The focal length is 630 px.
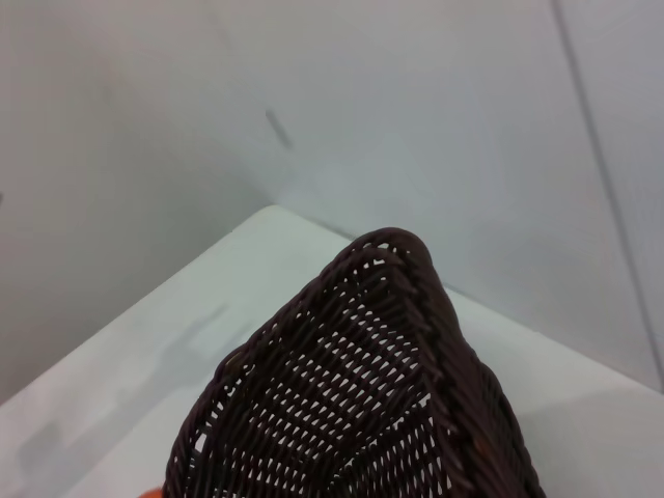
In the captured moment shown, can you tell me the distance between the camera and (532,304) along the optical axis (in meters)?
0.465

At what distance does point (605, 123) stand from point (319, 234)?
482 millimetres

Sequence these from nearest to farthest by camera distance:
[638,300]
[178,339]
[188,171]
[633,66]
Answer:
[633,66]
[638,300]
[178,339]
[188,171]

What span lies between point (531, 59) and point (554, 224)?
4.42 inches

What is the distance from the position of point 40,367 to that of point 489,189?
795 millimetres

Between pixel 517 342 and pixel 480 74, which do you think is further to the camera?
pixel 517 342

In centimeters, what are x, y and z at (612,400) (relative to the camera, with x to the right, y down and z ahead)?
(18.2, 10.0, 42.3)

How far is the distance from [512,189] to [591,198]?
5.9 cm

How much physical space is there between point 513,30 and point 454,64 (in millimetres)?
53

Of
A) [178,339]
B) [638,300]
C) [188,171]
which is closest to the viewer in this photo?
[638,300]

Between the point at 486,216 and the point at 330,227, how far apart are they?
0.308 meters

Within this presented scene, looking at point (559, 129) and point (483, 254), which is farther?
point (483, 254)

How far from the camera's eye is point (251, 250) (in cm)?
79.2

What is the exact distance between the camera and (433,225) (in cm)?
50.4

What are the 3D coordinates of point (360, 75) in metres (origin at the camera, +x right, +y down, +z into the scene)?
(0.015, -0.120, 0.431)

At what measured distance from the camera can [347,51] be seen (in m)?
0.424

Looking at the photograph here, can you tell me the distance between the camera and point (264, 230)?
0.818 m

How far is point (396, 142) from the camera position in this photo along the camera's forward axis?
1.491 ft

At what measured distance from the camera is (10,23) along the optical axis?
0.777 m

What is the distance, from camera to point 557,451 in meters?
0.412

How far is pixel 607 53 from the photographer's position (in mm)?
262

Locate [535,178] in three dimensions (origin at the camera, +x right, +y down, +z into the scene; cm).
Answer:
(11.1, -4.0, 35.6)

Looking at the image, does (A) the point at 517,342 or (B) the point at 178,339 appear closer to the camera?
(A) the point at 517,342
